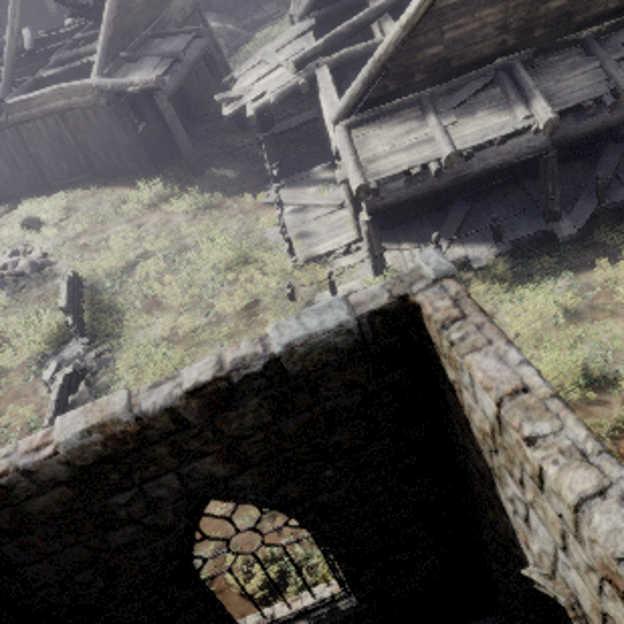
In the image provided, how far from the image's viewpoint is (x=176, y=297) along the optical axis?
18586 millimetres

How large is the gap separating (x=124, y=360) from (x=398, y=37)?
33.8 ft

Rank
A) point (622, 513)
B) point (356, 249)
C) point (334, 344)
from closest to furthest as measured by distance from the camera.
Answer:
point (622, 513), point (334, 344), point (356, 249)

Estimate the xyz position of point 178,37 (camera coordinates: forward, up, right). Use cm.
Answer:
(2729, 1019, -516)

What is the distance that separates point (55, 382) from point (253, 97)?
468 inches

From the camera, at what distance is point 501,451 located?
4.93 meters

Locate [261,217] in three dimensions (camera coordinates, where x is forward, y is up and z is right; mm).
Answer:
(22271, 2889, -1675)

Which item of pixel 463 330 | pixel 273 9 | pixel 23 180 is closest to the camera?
pixel 463 330

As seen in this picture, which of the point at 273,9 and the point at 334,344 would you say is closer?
the point at 334,344

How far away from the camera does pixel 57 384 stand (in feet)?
49.1

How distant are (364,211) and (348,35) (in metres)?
8.10

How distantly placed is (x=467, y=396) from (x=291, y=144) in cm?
2360

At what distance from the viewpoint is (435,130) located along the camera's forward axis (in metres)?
16.8

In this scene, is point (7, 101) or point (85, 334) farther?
point (7, 101)

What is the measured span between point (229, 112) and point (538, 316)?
12858 mm

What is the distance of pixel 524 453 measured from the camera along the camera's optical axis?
4.39 metres

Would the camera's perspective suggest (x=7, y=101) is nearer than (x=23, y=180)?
Yes

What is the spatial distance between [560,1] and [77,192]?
1776 centimetres

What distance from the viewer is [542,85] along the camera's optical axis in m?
16.8

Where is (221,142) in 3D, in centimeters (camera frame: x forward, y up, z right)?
(2809, 657, -372)

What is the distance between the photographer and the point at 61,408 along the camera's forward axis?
47.9 feet

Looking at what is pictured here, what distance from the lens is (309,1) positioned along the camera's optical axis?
82.2 ft

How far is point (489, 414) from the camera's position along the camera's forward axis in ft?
16.0
